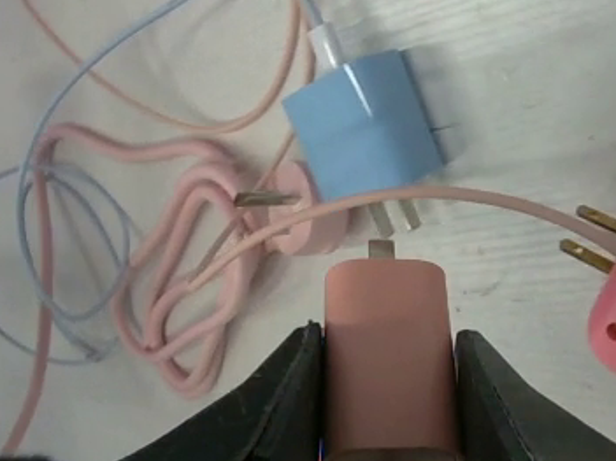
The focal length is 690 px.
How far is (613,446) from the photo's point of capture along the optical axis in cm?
8.1

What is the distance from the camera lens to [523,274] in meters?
0.220

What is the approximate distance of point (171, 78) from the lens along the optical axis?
1.046 ft

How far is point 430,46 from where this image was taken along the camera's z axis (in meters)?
0.219

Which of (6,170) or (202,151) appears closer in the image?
(202,151)

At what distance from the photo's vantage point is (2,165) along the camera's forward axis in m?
0.477

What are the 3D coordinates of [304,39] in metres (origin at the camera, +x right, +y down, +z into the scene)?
(-0.001, -0.069, 0.256)

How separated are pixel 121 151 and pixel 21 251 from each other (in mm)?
177

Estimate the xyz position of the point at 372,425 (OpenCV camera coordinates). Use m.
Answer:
(0.012, 0.036, 0.124)

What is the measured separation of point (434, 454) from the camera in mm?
124

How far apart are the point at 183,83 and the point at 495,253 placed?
16.2 centimetres

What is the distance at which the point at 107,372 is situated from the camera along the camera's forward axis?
0.473m

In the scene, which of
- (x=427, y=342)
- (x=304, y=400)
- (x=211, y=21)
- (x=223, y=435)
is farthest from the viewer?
(x=211, y=21)

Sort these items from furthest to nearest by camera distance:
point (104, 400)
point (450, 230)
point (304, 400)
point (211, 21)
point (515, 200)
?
1. point (104, 400)
2. point (211, 21)
3. point (450, 230)
4. point (515, 200)
5. point (304, 400)

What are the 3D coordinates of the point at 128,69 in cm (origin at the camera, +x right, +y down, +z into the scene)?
(-8.3, -7.5, 34.0)

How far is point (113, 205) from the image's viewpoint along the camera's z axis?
0.392 metres

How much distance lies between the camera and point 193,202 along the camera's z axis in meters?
0.319

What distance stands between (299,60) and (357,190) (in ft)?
0.210

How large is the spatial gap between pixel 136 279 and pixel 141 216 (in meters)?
0.042

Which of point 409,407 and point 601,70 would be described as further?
point 601,70

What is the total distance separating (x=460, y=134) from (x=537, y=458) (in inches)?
6.20

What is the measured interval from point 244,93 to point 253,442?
8.59 inches

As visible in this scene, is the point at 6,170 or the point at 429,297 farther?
the point at 6,170
